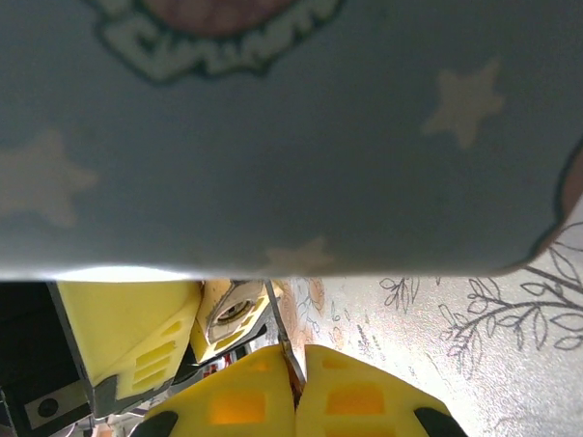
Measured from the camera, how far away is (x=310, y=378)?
7.3 centimetres

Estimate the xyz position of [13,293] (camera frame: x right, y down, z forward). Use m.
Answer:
(-0.094, 0.026, 0.126)

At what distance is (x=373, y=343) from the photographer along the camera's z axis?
0.11 metres

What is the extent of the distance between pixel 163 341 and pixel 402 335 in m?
0.06

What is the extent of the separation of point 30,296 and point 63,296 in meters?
0.05

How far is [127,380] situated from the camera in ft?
0.33

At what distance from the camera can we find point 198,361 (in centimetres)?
13.0

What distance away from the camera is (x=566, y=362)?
2.15 inches

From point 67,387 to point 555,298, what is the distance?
0.15 meters

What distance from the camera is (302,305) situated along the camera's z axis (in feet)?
0.61

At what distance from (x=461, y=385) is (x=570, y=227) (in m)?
0.04

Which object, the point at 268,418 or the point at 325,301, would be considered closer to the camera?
the point at 268,418

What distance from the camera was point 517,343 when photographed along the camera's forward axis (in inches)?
2.46

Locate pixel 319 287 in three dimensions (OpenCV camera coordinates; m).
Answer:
(0.012, 0.029, 0.159)

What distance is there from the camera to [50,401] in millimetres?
130

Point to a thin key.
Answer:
(280,333)

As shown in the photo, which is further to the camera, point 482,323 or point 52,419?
point 52,419

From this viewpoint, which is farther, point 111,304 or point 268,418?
point 111,304
